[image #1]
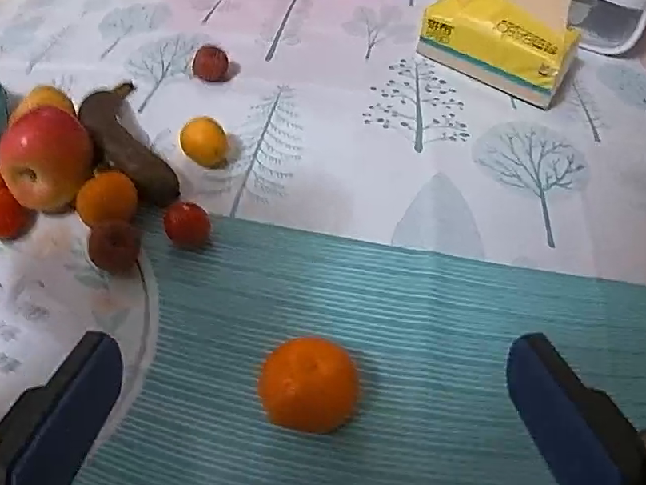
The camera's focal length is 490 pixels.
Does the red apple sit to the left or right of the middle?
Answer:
left
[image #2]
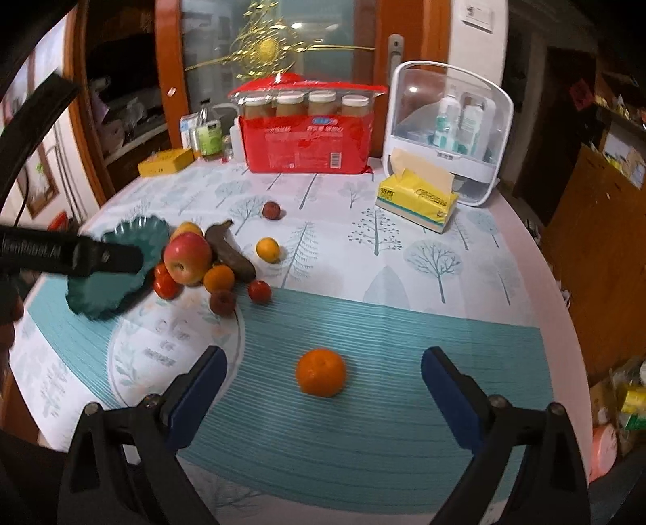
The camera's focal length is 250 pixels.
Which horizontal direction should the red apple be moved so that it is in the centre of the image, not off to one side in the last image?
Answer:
right
